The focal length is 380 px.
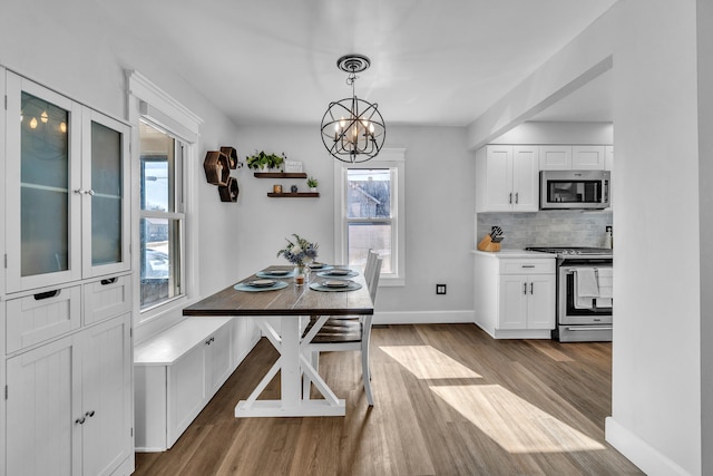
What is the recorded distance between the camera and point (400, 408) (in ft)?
8.36

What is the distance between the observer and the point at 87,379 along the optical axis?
1550mm

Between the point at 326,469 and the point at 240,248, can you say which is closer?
the point at 326,469

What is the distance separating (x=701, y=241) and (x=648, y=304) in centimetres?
41

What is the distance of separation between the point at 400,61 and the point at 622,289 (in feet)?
6.77

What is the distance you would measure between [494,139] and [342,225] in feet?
6.53

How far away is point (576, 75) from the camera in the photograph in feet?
7.91

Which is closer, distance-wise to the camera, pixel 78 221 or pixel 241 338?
pixel 78 221

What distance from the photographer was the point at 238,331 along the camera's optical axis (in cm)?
342

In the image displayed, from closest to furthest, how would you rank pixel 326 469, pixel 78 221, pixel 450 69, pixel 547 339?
pixel 78 221 → pixel 326 469 → pixel 450 69 → pixel 547 339

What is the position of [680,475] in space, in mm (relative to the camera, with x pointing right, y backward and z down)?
(1388, -1633, 1017)

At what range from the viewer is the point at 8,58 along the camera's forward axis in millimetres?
1494

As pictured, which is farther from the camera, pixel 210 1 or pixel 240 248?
pixel 240 248

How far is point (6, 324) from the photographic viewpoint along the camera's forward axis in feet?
3.96

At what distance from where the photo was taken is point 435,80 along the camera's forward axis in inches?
126

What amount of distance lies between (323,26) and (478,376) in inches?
110

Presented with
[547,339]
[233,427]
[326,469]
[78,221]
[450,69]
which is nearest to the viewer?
[78,221]

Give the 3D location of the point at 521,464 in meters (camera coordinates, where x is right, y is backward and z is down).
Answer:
(0.85, -1.95, 1.16)

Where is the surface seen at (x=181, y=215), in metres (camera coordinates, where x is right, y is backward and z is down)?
(-1.44, -3.12, -0.18)

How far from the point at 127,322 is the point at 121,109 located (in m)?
1.26

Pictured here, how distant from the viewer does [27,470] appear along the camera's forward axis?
1.26 meters

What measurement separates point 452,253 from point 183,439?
3485 mm

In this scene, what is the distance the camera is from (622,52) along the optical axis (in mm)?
1992
